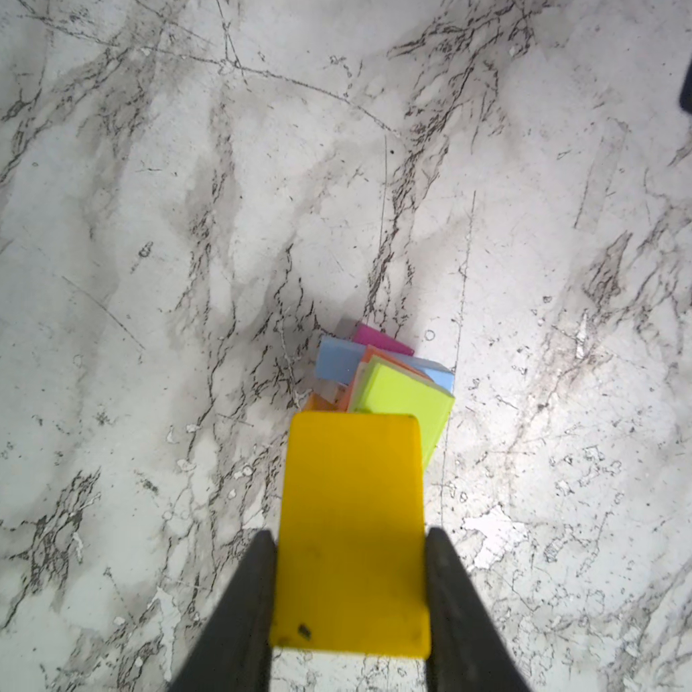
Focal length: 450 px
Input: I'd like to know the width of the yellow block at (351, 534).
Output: Approximately 2.9 centimetres.
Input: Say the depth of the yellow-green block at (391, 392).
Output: The camera is 15.0 centimetres from the yellow-green block at (391, 392).
